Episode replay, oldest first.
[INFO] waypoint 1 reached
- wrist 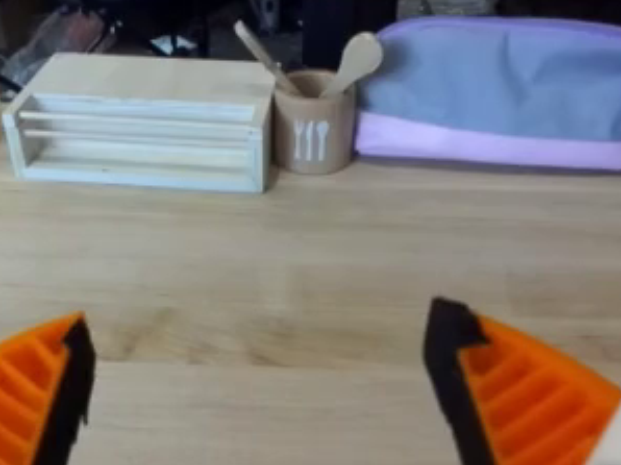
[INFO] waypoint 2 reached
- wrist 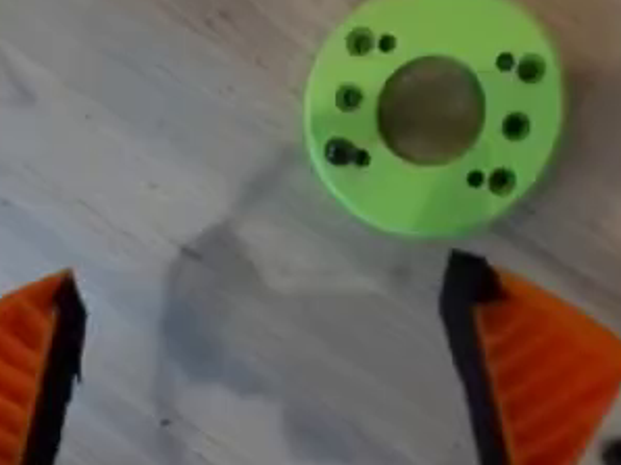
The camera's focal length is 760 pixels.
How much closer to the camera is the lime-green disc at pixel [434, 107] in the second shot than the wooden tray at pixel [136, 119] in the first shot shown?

26.4 centimetres.

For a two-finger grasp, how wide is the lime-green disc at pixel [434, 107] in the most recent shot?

9.2 centimetres.

